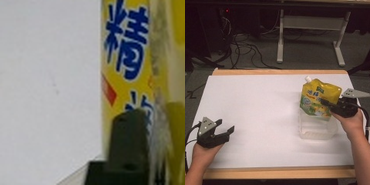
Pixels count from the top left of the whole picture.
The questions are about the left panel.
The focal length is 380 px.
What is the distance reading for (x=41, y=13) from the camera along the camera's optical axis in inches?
20.81

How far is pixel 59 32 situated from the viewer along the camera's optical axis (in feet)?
1.555

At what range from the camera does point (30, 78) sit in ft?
1.310

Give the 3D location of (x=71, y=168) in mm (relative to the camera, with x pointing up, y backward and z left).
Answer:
(-56, -284, 15)

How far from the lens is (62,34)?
1.540ft

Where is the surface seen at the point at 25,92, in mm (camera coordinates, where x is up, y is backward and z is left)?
(-1, -379, 63)

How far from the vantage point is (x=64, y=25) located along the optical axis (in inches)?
19.17

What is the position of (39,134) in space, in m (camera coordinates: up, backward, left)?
(-0.036, -0.323, 0.043)

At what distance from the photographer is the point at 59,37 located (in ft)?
1.517

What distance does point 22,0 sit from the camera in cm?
58.0

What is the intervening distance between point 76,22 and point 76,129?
207 millimetres

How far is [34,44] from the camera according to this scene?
0.459 meters

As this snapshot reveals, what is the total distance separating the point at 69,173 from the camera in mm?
280

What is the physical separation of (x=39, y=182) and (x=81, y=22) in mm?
260
